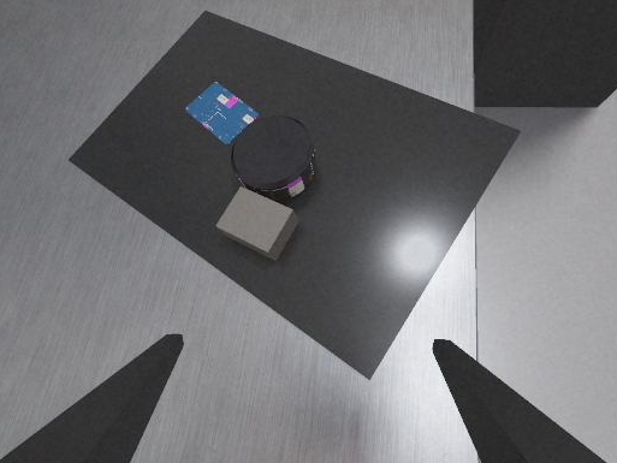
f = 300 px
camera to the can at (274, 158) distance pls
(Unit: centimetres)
Estimated at 29.6 cm.
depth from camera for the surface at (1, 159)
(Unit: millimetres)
I'd say 407 mm.
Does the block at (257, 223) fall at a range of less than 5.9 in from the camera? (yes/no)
No
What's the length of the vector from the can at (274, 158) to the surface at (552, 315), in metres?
Best guess: 1.208 m.
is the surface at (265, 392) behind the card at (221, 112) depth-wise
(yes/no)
No
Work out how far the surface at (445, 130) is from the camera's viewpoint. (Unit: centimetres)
Estimated at 31.9 cm.
